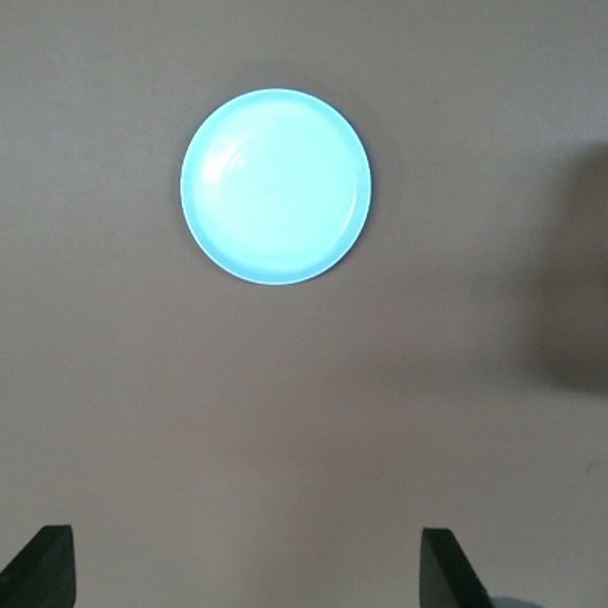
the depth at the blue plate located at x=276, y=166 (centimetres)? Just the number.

57.4

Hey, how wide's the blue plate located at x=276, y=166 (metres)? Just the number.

0.185

